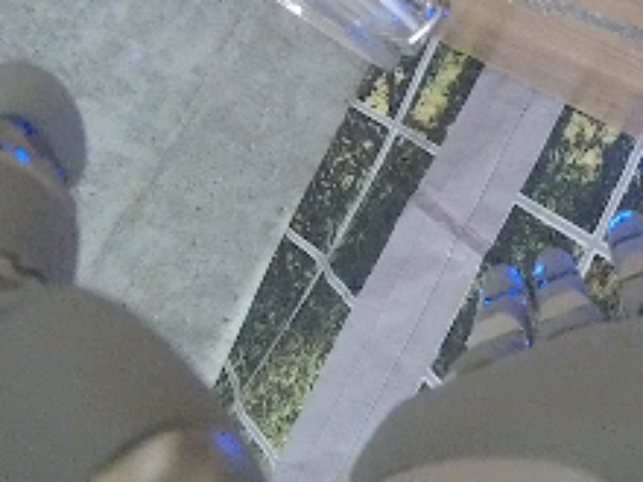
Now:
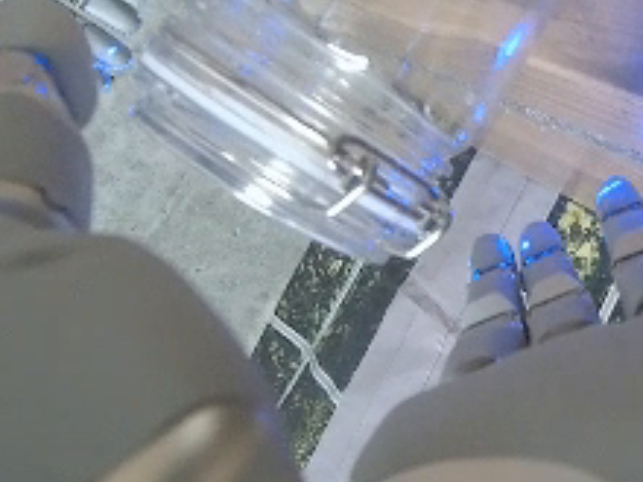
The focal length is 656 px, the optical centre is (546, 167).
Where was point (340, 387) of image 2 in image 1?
[354, 291]
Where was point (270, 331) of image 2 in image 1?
[286, 243]
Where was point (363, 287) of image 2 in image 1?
[374, 198]
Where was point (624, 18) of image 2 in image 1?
out of view
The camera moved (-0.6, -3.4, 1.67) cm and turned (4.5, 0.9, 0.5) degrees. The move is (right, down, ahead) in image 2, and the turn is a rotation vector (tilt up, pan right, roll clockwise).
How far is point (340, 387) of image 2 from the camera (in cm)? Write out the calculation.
Match in image 1: (354, 291)
Lens distortion: small, but non-square pixels can throw off triangulation
Depth ≈ 76.7 cm
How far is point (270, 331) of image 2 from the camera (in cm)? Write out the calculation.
Match in image 1: (286, 243)
Lens distortion: small, but non-square pixels can throw off triangulation
Depth ≈ 90.7 cm
